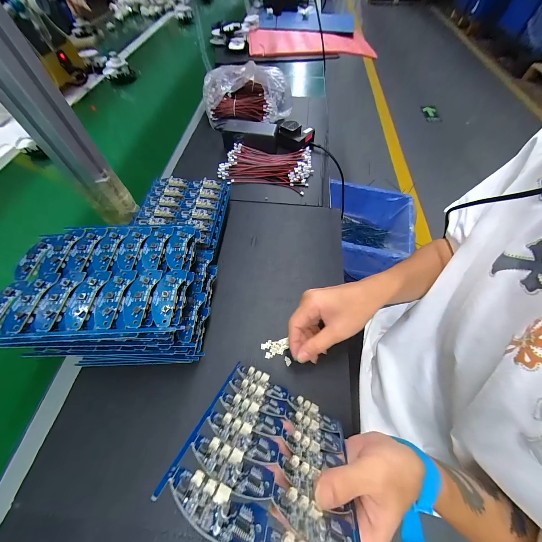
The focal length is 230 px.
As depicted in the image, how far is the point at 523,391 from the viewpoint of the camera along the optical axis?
20.2cm

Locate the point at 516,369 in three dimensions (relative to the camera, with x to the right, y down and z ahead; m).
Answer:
(0.224, 0.090, 0.211)

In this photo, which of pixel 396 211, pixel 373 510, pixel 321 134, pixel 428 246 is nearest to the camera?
pixel 373 510

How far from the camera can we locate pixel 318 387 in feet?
1.10

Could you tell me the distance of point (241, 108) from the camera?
0.63m

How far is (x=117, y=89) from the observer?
0.82m

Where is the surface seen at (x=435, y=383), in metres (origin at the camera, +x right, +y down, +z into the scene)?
(0.243, 0.167, 0.343)

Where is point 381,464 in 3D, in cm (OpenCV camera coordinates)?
(8.8, 15.5, 18.5)

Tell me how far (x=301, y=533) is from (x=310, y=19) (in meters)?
1.69

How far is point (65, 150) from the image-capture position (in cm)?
27.8

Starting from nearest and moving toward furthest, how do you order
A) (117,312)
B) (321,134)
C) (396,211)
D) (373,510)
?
1. (373,510)
2. (117,312)
3. (321,134)
4. (396,211)

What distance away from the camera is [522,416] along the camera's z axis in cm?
19.9

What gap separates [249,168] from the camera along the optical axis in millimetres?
524

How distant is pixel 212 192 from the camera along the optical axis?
0.42m

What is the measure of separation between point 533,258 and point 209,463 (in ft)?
1.07

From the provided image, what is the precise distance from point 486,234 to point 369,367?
29.4cm

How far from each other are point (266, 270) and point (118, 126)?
100.2 centimetres

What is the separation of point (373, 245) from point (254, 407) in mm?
1237

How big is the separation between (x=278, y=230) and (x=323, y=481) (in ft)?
1.21

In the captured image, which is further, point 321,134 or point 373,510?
point 321,134

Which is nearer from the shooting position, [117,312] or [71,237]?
[117,312]

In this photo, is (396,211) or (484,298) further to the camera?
(396,211)

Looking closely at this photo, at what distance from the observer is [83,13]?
39.04 inches
